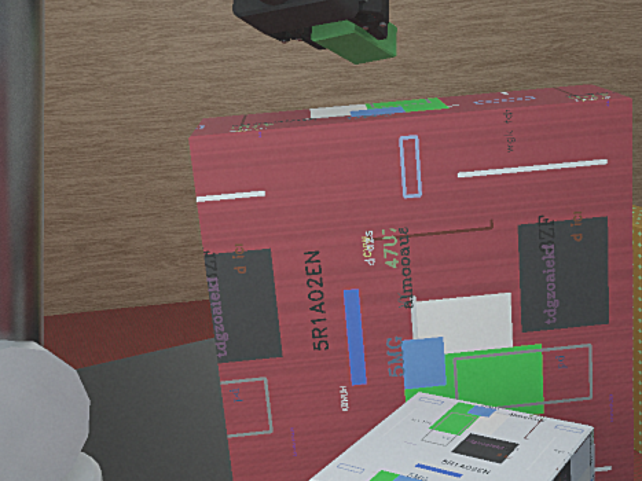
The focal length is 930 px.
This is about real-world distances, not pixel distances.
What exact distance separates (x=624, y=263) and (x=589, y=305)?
0.087 feet

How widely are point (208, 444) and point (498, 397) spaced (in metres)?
0.365

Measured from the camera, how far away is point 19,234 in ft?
1.936

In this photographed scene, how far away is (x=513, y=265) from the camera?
1.422 feet

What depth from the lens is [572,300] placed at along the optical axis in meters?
0.439

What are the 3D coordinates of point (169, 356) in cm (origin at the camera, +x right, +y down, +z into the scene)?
(-15.3, 11.8, 95.0)

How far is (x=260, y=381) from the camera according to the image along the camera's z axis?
446 millimetres

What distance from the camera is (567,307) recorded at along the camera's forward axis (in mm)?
440

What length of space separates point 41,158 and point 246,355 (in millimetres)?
247

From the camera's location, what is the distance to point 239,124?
43.8 cm

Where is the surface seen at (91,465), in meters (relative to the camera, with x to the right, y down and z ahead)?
(-0.163, 0.160, 0.671)

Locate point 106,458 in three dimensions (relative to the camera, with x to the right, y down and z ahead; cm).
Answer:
(-17.1, 17.4, 75.3)

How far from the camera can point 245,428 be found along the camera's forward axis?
452mm

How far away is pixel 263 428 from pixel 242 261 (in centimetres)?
8.5

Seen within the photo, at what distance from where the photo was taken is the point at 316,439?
455 mm

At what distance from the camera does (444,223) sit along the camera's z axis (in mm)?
427
